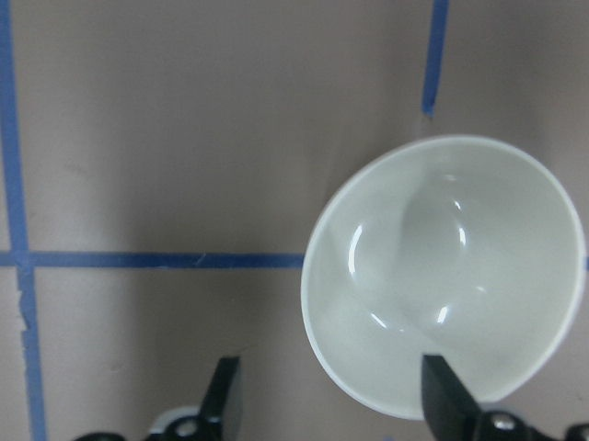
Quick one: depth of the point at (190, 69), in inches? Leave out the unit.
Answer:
10.2
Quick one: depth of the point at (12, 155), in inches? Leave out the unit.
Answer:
10.1
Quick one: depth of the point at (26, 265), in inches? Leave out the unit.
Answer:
10.8
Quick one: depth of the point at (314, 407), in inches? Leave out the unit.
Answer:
12.9
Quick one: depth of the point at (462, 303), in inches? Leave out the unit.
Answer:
11.8
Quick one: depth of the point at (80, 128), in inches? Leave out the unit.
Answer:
10.2
